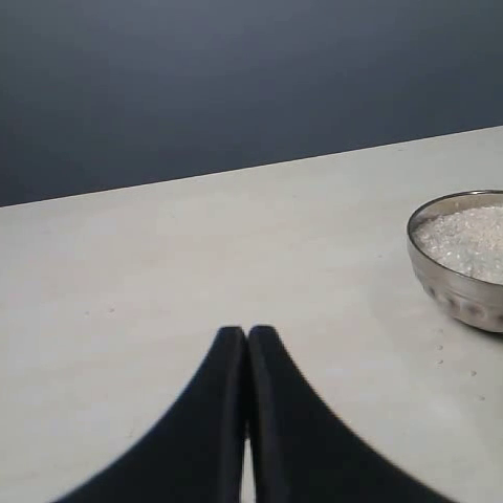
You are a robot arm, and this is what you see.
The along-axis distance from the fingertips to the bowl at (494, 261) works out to 23.5 centimeters.
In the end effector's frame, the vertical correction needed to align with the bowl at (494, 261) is 7.9 centimeters down.
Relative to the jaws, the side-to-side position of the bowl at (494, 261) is 17.7 centimeters right.
